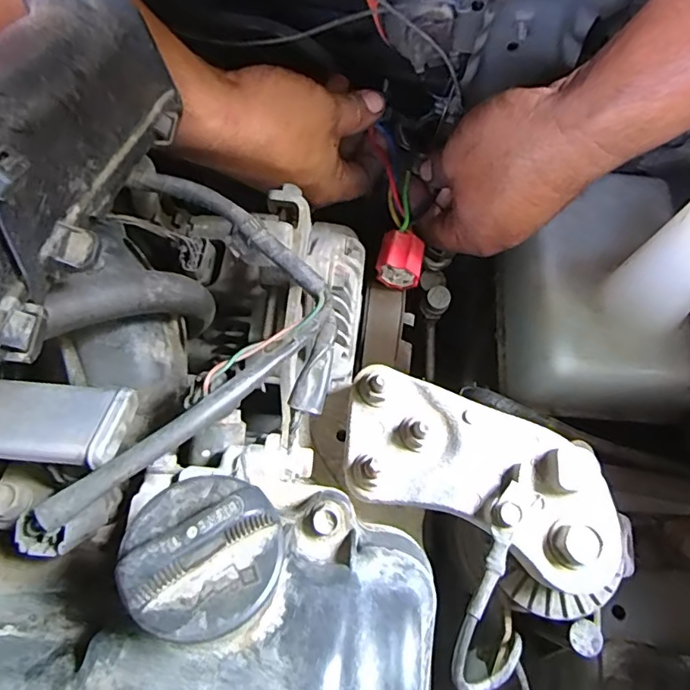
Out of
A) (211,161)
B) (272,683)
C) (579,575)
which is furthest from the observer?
(211,161)

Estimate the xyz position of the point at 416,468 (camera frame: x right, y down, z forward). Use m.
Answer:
(0.036, 0.061, 0.262)

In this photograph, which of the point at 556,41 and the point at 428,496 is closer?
the point at 428,496

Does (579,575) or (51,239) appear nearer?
(51,239)

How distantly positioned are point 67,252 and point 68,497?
0.272 ft

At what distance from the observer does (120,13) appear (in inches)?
7.51

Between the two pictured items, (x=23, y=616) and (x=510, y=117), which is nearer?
(x=23, y=616)

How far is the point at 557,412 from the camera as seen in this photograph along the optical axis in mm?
380

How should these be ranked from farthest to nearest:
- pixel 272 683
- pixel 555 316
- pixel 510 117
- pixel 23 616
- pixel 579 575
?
pixel 555 316
pixel 510 117
pixel 579 575
pixel 23 616
pixel 272 683

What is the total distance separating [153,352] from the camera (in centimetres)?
23.4

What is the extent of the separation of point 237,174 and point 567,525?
0.255 m

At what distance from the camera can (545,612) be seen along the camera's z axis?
25.7cm

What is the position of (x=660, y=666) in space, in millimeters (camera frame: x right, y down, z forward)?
(175, 179, 294)

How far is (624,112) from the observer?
23.5 centimetres

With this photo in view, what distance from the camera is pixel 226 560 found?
0.155m

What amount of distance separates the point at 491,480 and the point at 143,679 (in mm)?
165

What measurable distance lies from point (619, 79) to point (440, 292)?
0.190 m

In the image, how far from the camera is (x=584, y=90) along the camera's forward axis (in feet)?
0.806

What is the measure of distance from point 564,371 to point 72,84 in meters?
0.284

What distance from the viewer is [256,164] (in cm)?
30.7

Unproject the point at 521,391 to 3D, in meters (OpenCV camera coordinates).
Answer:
(0.122, 0.032, 0.364)

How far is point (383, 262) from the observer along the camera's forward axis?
336mm

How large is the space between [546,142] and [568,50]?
131 mm
